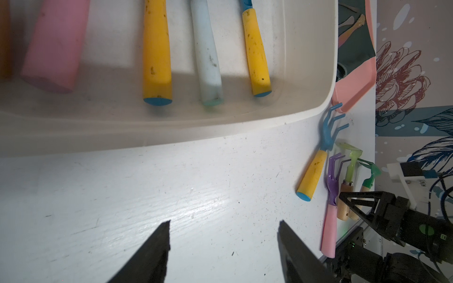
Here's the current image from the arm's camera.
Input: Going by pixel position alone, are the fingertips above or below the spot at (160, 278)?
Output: The fingertips appear above the spot at (160, 278) in the shot.
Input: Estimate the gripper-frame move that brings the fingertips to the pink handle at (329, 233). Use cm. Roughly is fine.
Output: In the end effector's own frame, reaching the pink handle at (329, 233) takes a move of 23 cm right, 24 cm down and 16 cm forward.
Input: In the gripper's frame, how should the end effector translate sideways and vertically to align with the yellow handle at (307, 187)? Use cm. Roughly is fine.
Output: To line the gripper up with the yellow handle at (307, 187) in its own frame, it should move 15 cm right and 11 cm down.
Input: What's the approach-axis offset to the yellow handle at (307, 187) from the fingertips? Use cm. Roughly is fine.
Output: Measured along the approach axis, the fingertips are short of the yellow handle at (307, 187) by 15 cm.
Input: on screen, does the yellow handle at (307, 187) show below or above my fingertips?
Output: In the photo, the yellow handle at (307, 187) is above the fingertips.
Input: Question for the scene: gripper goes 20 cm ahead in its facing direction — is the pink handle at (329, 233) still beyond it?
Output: No.
